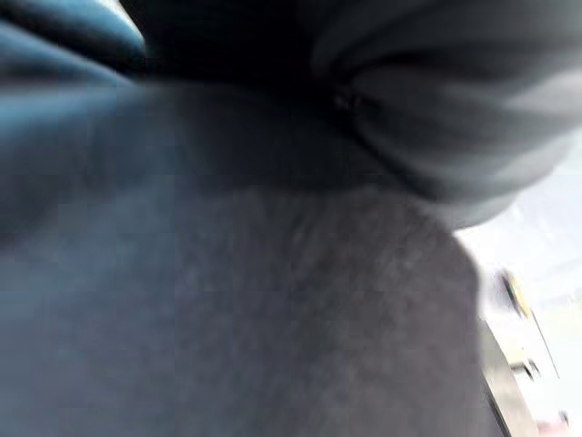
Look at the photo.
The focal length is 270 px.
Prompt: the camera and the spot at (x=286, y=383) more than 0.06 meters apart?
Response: Yes.

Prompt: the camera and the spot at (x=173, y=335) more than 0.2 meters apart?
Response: No.

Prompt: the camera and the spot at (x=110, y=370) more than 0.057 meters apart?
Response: Yes.

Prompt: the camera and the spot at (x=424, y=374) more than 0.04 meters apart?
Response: Yes.

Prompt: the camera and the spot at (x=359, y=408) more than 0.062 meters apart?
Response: Yes.

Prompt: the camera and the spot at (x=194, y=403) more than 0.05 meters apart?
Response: Yes.

